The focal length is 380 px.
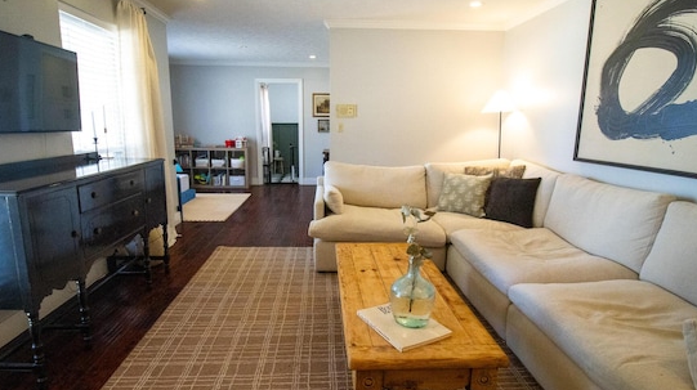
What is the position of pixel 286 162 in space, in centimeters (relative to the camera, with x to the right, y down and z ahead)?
(-141, -73, 871)

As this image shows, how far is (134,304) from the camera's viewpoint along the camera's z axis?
2694 millimetres

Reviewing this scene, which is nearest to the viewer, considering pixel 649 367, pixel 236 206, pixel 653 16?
pixel 649 367

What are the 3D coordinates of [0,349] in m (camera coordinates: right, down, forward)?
(-1.94, 0.86, 2.10)

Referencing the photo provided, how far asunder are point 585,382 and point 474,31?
3967mm

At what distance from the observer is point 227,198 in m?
6.39

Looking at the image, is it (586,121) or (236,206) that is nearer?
(586,121)

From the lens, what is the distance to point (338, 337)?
228 cm

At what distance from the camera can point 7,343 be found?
2150 mm

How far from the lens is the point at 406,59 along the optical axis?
4.47 meters

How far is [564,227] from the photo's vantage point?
2.82 meters

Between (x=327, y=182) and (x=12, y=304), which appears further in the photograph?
(x=327, y=182)

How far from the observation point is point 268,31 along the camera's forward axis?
4817 mm

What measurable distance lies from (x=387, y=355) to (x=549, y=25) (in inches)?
139

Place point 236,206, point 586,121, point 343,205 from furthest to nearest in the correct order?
1. point 236,206
2. point 343,205
3. point 586,121

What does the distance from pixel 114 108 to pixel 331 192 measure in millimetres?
2068

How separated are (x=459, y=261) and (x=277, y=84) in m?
6.36

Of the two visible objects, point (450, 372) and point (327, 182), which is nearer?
point (450, 372)

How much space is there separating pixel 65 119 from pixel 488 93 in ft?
13.7

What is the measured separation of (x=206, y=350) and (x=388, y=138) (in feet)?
10.5

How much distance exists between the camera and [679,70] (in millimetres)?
2260

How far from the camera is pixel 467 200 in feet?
11.4

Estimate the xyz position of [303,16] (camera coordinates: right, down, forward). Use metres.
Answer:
(-0.49, -1.93, 4.13)
